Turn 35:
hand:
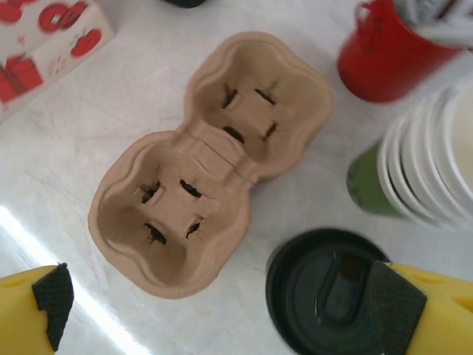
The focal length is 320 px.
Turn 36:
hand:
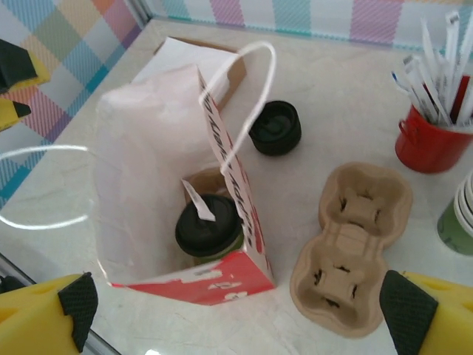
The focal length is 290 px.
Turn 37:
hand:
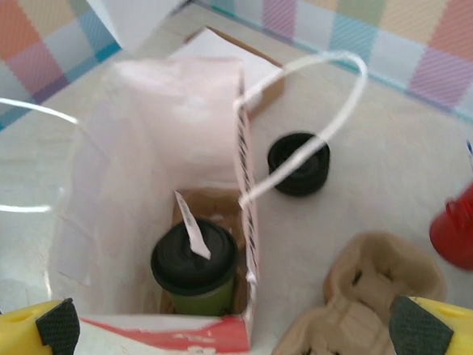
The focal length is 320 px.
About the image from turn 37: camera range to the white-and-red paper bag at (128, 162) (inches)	12.3
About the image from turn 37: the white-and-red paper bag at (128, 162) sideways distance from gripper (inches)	left 4.0
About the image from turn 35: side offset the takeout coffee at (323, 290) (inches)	right 2.6
